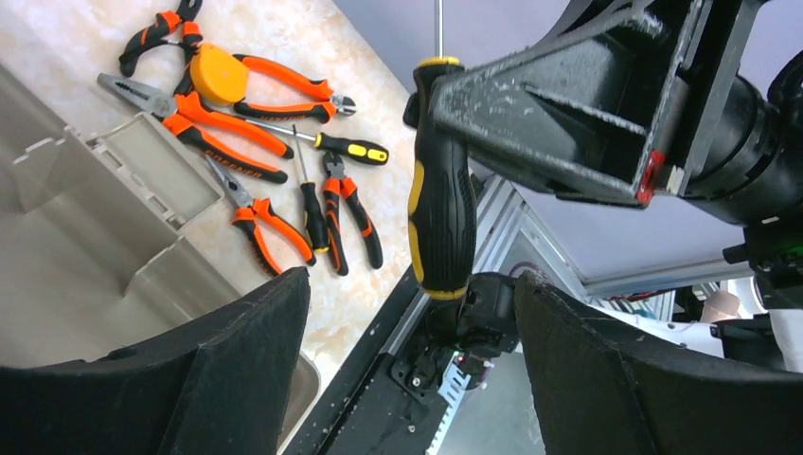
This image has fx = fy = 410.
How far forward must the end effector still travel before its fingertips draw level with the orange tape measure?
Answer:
around 12.8 in
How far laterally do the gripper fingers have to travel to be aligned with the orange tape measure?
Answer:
left 8.1 in
